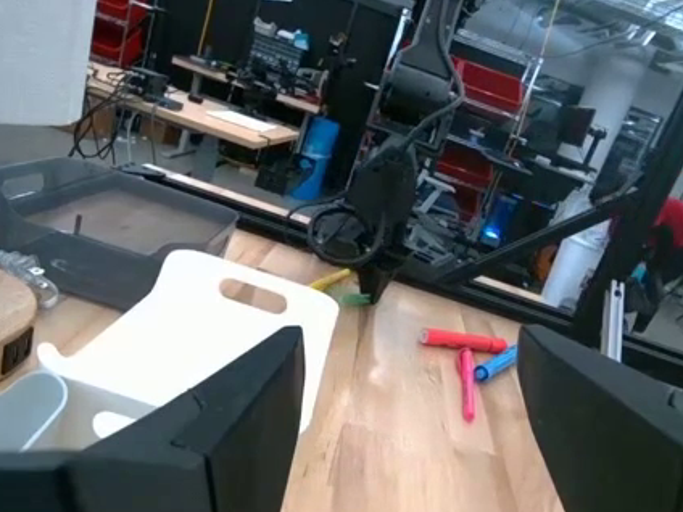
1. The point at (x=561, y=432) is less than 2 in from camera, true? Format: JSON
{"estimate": false}
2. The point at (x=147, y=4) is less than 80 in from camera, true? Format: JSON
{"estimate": false}
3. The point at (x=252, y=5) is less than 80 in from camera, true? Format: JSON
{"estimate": false}
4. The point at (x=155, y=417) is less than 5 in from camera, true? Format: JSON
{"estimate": true}
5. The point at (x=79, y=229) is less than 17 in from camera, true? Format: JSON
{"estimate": false}
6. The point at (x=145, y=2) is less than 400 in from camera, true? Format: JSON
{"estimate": true}
